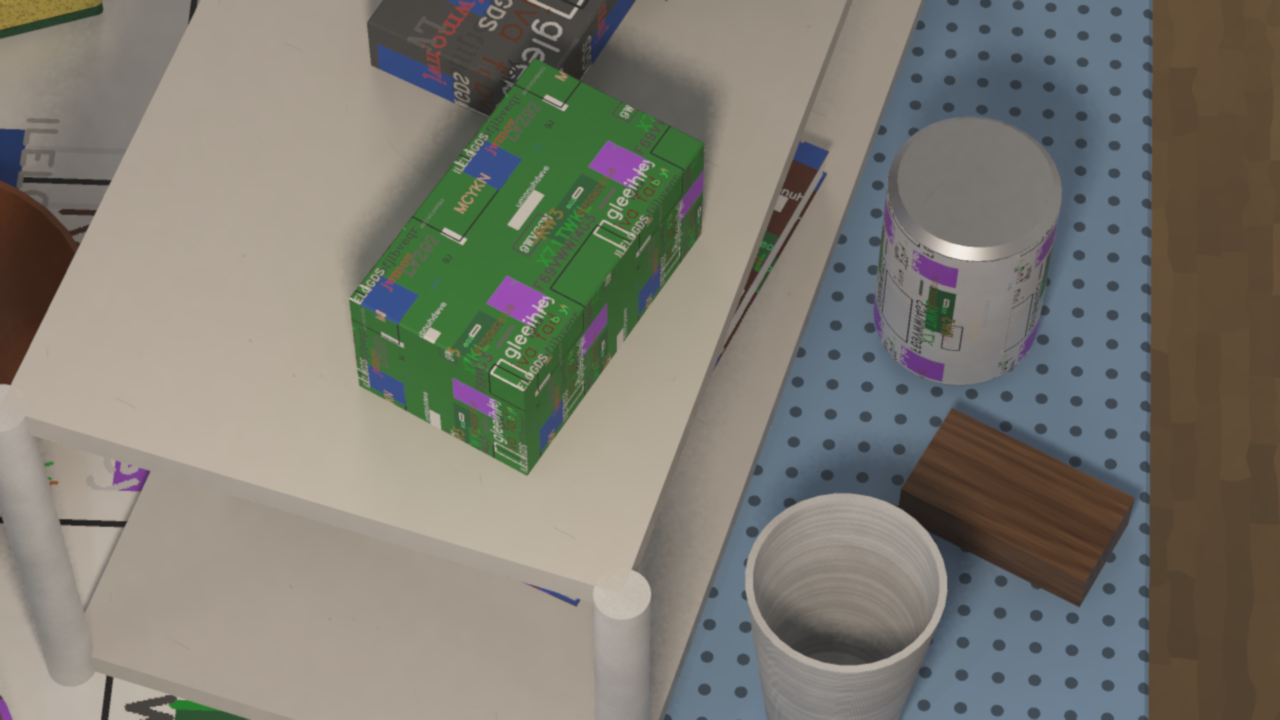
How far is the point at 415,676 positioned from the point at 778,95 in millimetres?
293

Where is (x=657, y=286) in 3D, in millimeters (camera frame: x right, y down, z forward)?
(7, -28, 1389)

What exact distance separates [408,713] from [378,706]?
0.043ft

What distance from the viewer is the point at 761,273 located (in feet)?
5.346

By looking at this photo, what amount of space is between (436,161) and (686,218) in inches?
4.32

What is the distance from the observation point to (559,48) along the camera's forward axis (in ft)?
4.655

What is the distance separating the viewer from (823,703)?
4.785ft

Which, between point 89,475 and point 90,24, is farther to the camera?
point 90,24

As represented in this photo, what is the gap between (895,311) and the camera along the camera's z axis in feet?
5.240

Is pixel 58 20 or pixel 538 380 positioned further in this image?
pixel 58 20

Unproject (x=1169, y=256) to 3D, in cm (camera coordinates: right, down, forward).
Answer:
(38.4, -7.5, 265.1)

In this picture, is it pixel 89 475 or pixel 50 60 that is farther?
pixel 50 60

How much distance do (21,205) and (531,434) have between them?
38.0 centimetres

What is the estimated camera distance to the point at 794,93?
4.741 feet

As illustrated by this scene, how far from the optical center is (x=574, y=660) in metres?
1.537

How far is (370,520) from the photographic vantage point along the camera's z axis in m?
1.346

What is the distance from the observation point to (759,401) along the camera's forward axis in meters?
1.603
